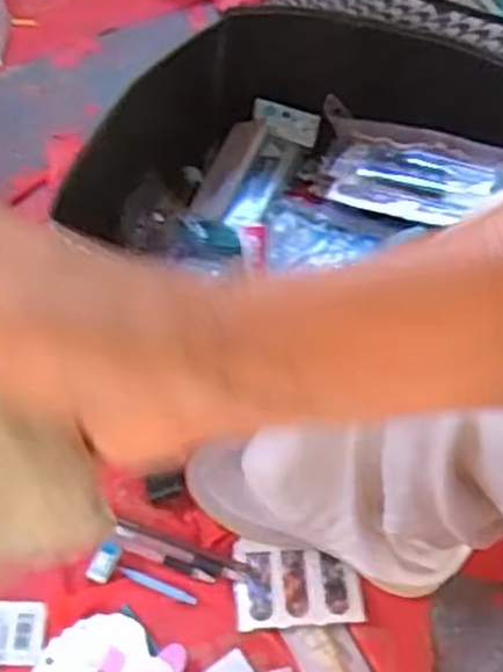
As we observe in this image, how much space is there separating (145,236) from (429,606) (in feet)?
1.39

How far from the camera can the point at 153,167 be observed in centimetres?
82.7

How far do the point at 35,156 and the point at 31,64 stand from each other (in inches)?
5.49

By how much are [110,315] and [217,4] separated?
3.050 feet

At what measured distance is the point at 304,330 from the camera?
22.2 cm

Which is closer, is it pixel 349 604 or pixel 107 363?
pixel 107 363

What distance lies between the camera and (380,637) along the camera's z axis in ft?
2.25

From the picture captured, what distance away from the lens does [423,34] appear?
793mm

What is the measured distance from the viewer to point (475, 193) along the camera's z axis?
0.79 meters

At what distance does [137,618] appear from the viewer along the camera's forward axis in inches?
27.19

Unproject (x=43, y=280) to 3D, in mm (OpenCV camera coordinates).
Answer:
(-49, -13, 196)

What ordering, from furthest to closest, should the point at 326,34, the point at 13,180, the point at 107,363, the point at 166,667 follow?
the point at 13,180 > the point at 326,34 > the point at 166,667 > the point at 107,363

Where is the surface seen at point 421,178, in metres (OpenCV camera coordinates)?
(0.166, -0.154, 0.814)

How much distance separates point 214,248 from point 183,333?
589mm

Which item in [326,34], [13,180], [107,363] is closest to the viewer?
[107,363]

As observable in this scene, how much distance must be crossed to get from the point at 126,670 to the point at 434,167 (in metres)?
0.54

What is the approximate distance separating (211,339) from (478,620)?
1.903ft

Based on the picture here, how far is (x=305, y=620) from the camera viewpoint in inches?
27.02

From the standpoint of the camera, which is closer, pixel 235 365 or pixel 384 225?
pixel 235 365

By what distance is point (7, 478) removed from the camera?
0.20 meters

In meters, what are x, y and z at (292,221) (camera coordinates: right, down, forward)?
(0.040, -0.111, 0.805)

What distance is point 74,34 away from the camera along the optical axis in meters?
1.03

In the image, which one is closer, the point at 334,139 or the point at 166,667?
the point at 166,667
